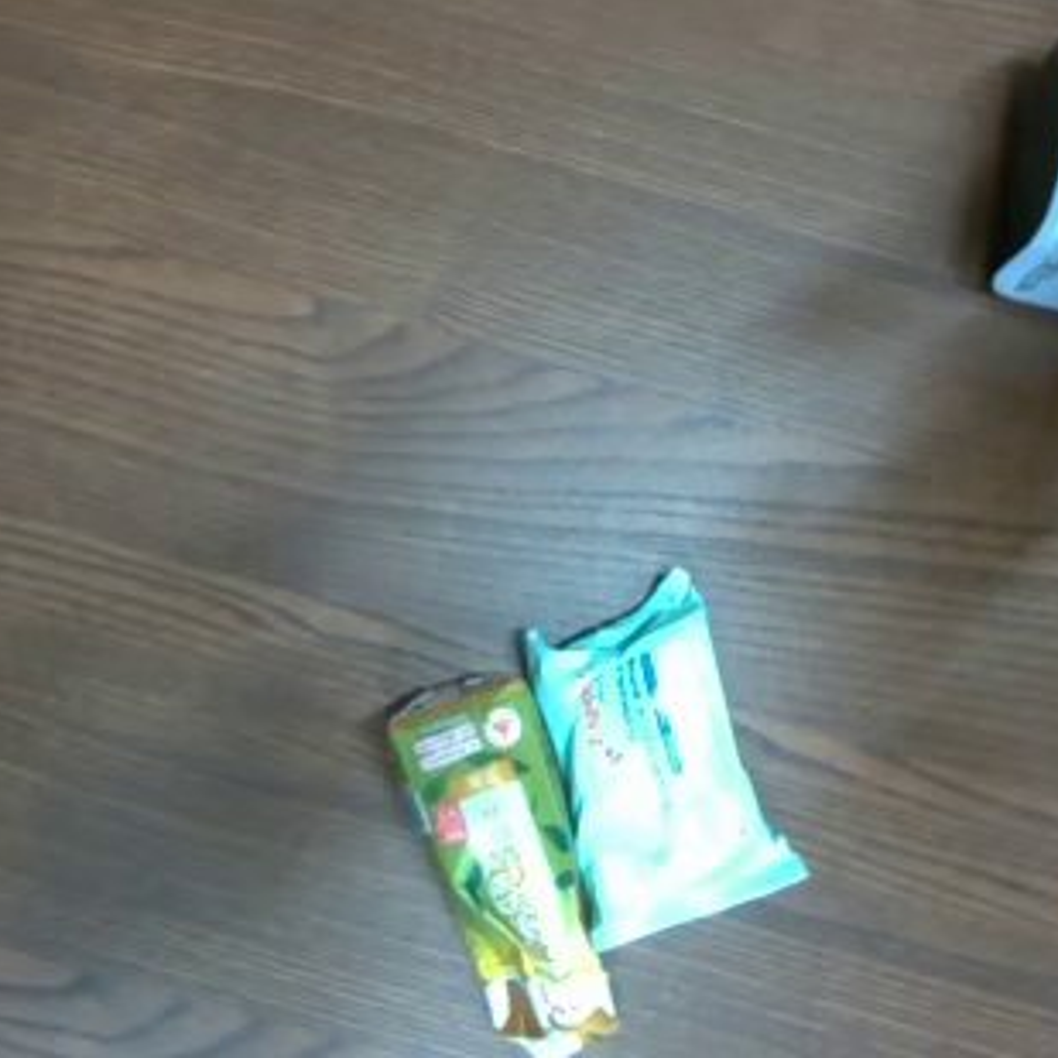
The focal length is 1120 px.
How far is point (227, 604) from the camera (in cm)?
45.5
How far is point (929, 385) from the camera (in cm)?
49.4
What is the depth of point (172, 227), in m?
0.477
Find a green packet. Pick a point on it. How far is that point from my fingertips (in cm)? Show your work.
Where the fingertips would meet: at (489, 840), depth ≈ 9.5 cm
Green packet: at (467, 727), depth ≈ 41.6 cm
Ahead = object depth − fingertip depth = 41.6 − 9.5 = 32.1 cm
Right of the fingertips ≈ -1.1 cm
Down from the fingertips ≈ 7.1 cm
Straight-line distance = √(ahead² + right² + down²) = √(32.1² + (-1.1)² + 7.1²) = 32.9 cm
